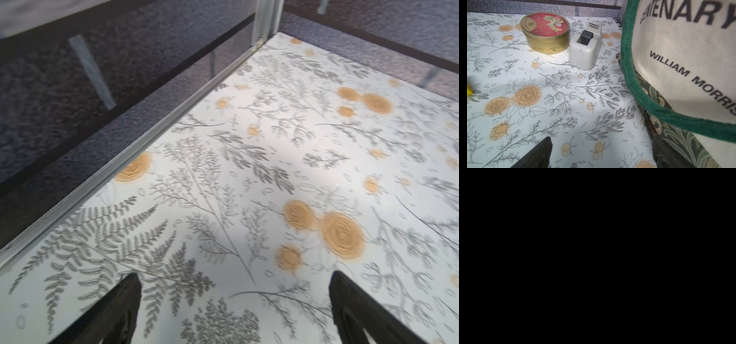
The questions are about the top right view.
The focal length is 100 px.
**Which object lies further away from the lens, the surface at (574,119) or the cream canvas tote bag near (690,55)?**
That's the surface at (574,119).

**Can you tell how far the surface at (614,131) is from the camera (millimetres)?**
Depth: 172 millimetres.

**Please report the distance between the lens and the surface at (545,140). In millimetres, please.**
Around 88 millimetres.

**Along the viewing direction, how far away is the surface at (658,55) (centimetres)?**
It's roughly 10.6 centimetres from the lens.

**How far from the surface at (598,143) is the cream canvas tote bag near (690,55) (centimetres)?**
About 15.2 centimetres, straight-line.

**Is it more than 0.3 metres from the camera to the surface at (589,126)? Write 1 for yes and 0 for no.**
0

